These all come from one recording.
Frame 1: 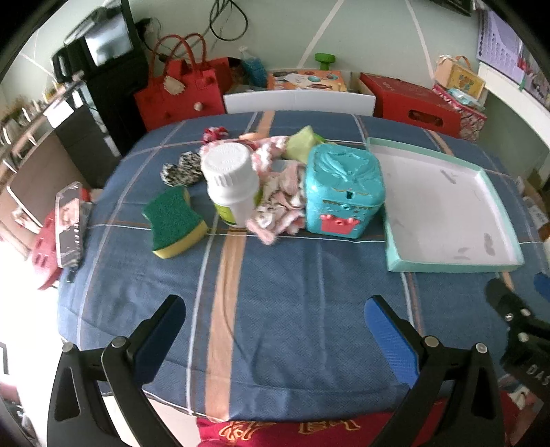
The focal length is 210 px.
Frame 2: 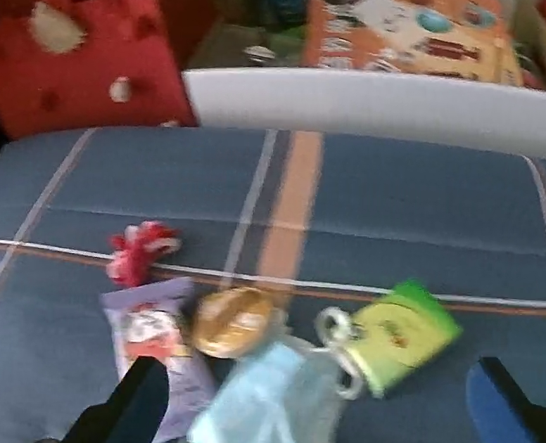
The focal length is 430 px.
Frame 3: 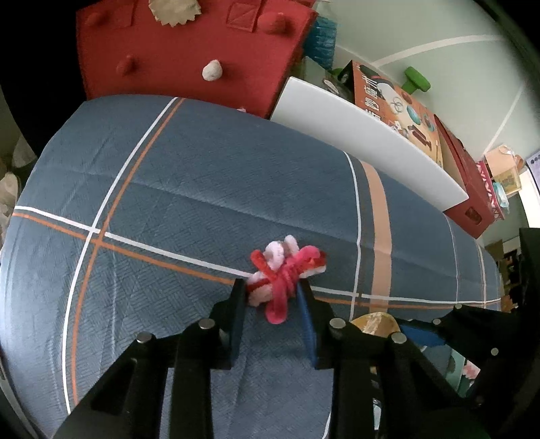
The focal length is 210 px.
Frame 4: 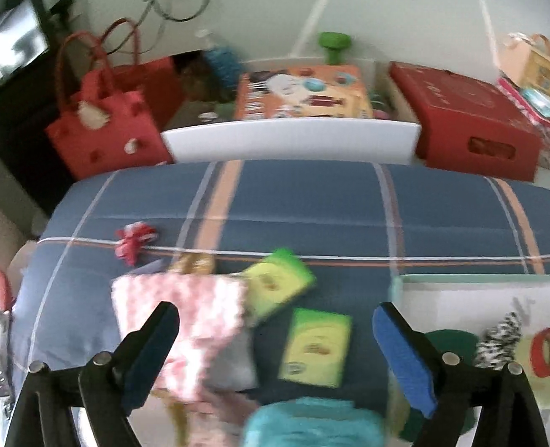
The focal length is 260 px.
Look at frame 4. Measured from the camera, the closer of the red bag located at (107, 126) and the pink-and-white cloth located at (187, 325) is the pink-and-white cloth.
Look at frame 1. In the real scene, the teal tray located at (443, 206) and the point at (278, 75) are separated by 60.4 cm, point to point.
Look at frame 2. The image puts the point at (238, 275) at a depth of 30.1 cm.
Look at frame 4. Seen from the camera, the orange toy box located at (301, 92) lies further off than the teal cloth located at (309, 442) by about 32.3 cm.
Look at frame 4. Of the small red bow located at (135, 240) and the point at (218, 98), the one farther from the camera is the point at (218, 98).
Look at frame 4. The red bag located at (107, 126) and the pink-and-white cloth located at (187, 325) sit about 40.9 cm from each other.
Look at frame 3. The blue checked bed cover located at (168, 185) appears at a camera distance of 13.5 cm.
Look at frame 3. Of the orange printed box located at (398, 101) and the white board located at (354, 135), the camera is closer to the white board.
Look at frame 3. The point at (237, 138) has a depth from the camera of 17.1 cm.
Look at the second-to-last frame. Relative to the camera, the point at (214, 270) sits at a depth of 12.7 cm.
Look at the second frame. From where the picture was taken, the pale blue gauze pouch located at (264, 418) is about 21.8 cm away.
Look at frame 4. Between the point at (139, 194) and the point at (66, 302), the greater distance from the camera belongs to the point at (139, 194).
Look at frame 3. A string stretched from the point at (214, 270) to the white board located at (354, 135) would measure 23.0 cm.
